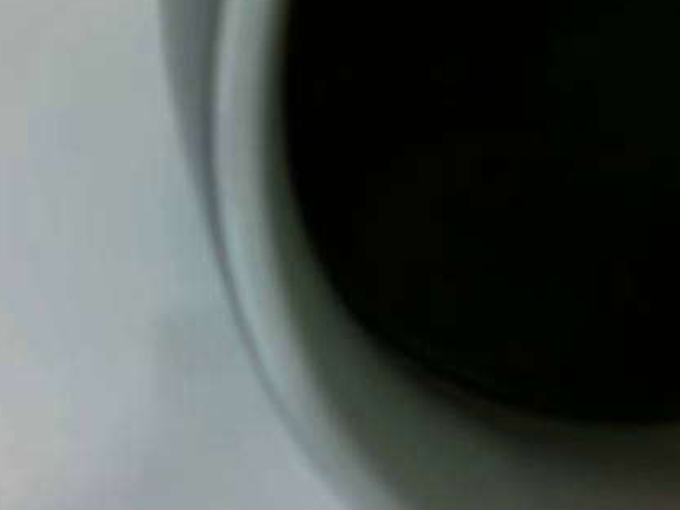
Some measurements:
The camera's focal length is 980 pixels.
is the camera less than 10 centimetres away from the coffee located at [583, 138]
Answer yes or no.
No

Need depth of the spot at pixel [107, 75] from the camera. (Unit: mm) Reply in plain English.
In camera coordinates, the spot at pixel [107, 75] has a depth of 152 millimetres.

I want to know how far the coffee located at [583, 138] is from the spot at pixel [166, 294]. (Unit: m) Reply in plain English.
The distance separating the coffee located at [583, 138] and the spot at pixel [166, 294] is roughly 0.076 metres.

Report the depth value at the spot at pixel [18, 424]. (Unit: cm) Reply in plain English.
From the viewpoint of this photo, the spot at pixel [18, 424] is 17.5 centimetres away.

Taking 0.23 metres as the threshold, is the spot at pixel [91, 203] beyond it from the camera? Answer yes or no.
No

